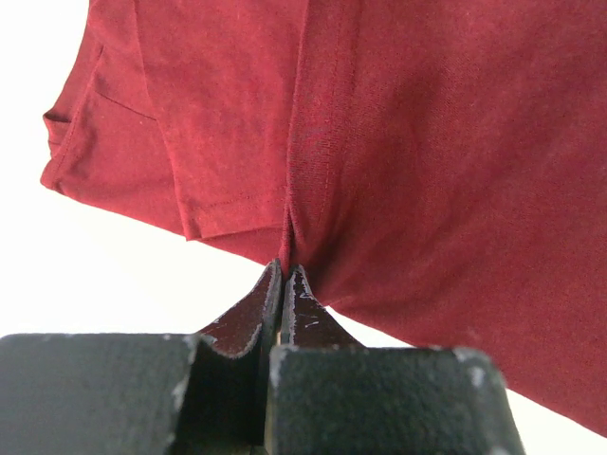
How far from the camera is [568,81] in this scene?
5.95 inches

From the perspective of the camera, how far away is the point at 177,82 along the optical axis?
24.9 cm

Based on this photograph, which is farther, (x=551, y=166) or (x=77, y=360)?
(x=551, y=166)

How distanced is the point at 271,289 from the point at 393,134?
0.323 ft

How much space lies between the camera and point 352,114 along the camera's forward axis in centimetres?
16.4

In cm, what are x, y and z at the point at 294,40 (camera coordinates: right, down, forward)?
(-0.4, -10.8, 21.0)

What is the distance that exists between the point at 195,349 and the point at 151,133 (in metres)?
0.260

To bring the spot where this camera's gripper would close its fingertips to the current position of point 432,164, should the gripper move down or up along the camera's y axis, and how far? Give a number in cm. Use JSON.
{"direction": "up", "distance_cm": 4.8}

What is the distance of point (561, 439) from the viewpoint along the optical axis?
18.6cm

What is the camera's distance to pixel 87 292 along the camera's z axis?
31.8cm

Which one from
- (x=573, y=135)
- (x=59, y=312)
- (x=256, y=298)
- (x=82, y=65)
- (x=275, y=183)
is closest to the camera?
(x=256, y=298)

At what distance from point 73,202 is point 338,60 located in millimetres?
260

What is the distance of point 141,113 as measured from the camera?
0.870ft

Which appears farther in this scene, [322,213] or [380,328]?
[380,328]

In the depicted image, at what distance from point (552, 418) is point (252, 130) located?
227 mm

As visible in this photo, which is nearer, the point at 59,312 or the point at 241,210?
the point at 241,210

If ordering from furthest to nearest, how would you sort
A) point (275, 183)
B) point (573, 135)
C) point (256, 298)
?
point (275, 183), point (573, 135), point (256, 298)

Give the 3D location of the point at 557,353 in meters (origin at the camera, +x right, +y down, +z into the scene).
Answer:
(0.115, 0.056, 0.166)

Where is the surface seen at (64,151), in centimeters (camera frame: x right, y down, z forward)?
(-19.6, -6.5, 30.3)

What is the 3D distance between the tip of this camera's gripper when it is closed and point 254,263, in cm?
9.9

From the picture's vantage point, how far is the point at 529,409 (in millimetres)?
189

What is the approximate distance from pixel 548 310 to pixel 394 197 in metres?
0.086

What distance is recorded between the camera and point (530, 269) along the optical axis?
0.167 m

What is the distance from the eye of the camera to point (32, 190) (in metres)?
0.328

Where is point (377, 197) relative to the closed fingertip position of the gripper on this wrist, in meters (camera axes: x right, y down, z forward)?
(0.042, -0.033, 0.026)

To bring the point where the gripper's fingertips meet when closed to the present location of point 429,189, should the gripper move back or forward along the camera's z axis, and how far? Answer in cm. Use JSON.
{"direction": "forward", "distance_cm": 2.4}

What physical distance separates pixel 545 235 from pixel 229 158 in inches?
7.12
